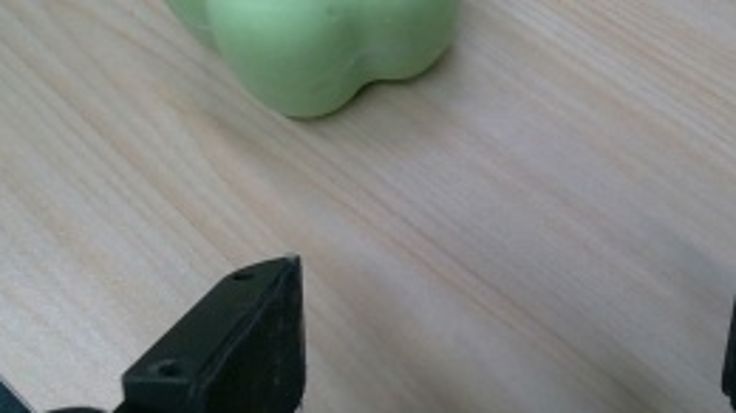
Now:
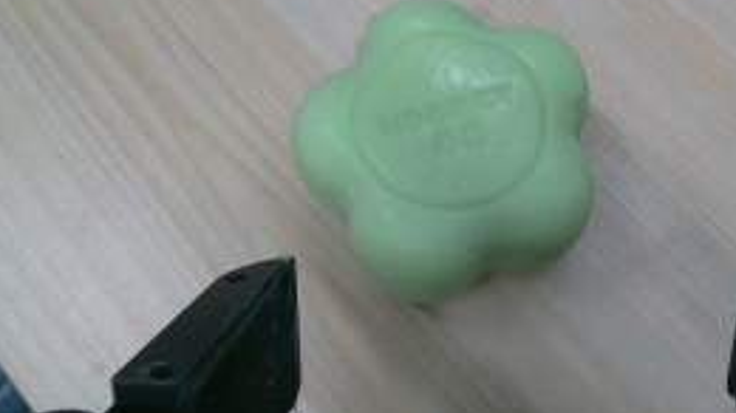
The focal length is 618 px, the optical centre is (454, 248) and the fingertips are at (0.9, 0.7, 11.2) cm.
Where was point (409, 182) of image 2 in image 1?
out of view
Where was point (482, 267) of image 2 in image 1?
[351, 46]
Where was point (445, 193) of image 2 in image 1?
out of view
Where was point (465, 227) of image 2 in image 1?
out of view
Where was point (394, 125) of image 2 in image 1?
out of view
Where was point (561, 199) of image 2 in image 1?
out of view
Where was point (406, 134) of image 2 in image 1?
out of view
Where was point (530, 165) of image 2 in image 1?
out of view
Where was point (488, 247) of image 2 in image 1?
[346, 10]
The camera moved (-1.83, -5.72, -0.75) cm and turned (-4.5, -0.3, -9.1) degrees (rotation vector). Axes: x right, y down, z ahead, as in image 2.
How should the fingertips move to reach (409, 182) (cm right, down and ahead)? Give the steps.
Same point in image 1: out of view, so can't triangulate
Depth by eye ≈ 11.8 cm
Right of the camera = (x - centre x) * depth / focal length = (409 - 454) * 11.8 / 618 = -0.9 cm
Down from the camera = (y - centre y) * depth / focal length = (182 - 248) * 11.8 / 618 = -1.3 cm
Offset = (right, down, depth) - fingertips = (-0.9, -1.3, 11.8) - (0.9, 0.7, 11.2) = (-1.8, -2.0, 0.6) cm
Between the fingers? maybe
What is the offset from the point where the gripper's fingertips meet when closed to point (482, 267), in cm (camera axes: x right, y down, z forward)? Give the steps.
Same point in image 1: (351, 46)
Lens distortion: small
Without the rotation = (351, 46) rotated by (4.5, 0.3, 9.1) degrees = (389, -23)
Disparity in y = -23 - 267 = -290 px
Pixels from centre = -23 - 248 = -271 px
Depth = (focal length * move down - pixels from centre * move ahead) / disparity = (618 * (-5.72) - (-271) * (-0.75)) / (-290) = (-3534.96 - 203.25) / (-290) = -3738.21 / (-290) = 12.9 cm
Right of the camera = (x - centre x) * depth / focal length = (482 - 454) * 12.9 / 618 = 0.6 cm
Down from the camera = (y - centre y) * depth / focal length = (267 - 248) * 12.9 / 618 = 0.4 cm
Offset = (right, down, depth) - fingertips = (0.6, 0.4, 12.9) - (0.9, 0.7, 11.2) = (-0.3, -0.3, 1.7) cm
Between the fingers? no
